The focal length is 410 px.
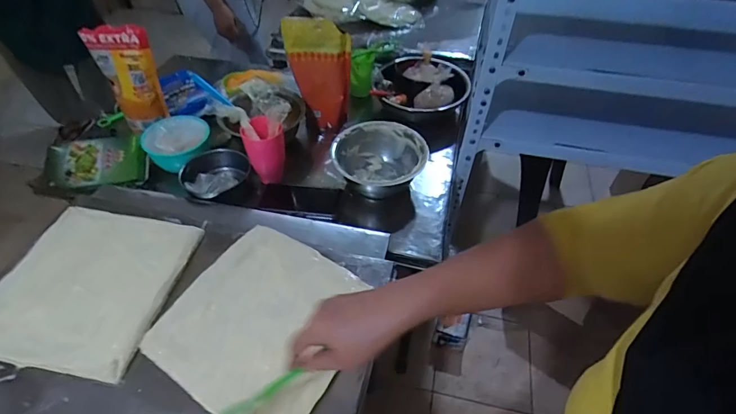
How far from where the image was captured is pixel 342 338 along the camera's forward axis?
38.3cm

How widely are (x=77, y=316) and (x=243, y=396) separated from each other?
28.5 cm

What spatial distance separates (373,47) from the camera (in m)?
1.061

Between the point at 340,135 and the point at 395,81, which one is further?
the point at 395,81

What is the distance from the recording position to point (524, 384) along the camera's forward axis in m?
1.293

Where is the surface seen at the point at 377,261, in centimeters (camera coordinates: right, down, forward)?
(1.6, 8.9, 65.6)

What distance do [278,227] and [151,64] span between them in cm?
44.8

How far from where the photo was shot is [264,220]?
76.9cm

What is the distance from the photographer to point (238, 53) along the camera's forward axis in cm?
156.4

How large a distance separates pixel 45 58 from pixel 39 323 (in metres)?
1.650

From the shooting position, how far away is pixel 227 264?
0.630 m

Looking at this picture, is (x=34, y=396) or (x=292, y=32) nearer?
(x=34, y=396)

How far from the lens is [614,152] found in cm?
85.5

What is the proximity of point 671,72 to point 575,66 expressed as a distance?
0.189m

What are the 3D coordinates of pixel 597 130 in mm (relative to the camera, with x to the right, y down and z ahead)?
(493, -165, 871)

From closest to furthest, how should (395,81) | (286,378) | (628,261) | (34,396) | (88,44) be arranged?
(628,261) → (286,378) → (34,396) → (88,44) → (395,81)

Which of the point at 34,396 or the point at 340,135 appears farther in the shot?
the point at 340,135

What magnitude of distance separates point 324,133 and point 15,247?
1.432 metres

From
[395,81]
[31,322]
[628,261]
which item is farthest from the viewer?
[395,81]

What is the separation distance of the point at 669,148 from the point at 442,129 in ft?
1.627

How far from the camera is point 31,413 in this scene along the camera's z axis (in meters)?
0.511

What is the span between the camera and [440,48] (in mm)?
1149

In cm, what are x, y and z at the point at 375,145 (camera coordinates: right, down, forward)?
(1.7, -13.8, 91.6)
